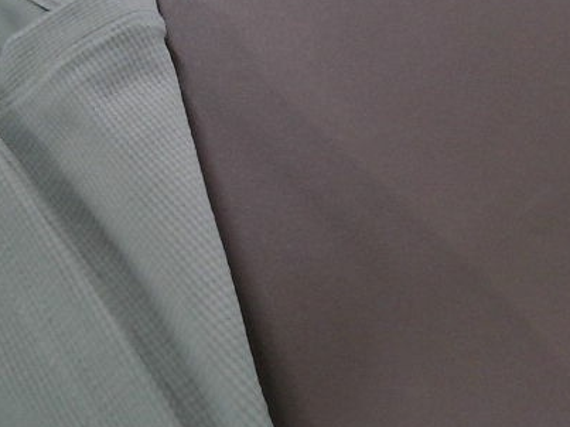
3D dist point (153, 101) to point (103, 296): 69 mm
point (501, 113) to point (99, 375) dist: 158 mm
point (153, 101) camera depth: 224 mm
point (103, 296) distance from lens: 218 mm
point (501, 113) observed depth: 224 mm
